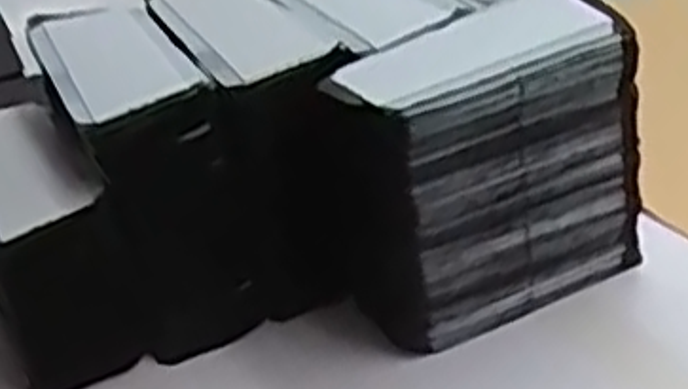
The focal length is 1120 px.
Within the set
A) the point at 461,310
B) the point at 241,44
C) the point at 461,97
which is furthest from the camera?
the point at 241,44

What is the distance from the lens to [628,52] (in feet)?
2.008

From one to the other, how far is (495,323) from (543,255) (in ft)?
0.157

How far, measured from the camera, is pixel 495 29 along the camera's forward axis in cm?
63.6

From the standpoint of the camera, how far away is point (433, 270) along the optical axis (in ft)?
1.994

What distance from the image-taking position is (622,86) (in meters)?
0.617

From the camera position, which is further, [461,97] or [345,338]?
[345,338]

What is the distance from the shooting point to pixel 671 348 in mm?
615

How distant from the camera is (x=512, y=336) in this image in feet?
2.097

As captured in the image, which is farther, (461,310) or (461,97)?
(461,310)

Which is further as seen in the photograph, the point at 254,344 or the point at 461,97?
the point at 254,344

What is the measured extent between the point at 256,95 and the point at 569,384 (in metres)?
0.231

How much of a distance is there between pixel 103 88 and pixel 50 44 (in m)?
0.109

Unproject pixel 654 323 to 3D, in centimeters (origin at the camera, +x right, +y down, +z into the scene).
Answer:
(17.7, 7.4, 63.4)

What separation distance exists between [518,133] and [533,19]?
71mm

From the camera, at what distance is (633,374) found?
0.603 m

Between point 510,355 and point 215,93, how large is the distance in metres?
0.218

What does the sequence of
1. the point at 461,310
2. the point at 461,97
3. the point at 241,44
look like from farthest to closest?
the point at 241,44 → the point at 461,310 → the point at 461,97

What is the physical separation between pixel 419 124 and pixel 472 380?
0.477ft

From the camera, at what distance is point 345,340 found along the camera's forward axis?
67.3 centimetres

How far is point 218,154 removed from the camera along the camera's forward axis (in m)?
0.634

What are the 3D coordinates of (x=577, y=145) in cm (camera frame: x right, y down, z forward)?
(12.9, -2.7, 61.8)

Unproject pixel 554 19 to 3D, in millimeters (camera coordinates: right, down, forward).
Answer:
(115, -95, 610)
